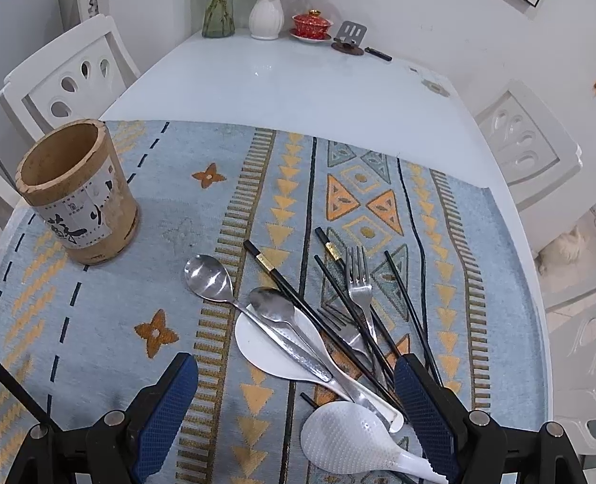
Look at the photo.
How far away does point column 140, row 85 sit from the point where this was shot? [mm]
489 mm.

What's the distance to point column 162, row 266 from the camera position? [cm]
27.8 cm.

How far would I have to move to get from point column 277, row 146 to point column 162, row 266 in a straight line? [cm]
23.5 cm.

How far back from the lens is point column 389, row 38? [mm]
714 mm.

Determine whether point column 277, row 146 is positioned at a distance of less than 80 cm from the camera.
Yep.

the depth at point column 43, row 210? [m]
0.177 m.

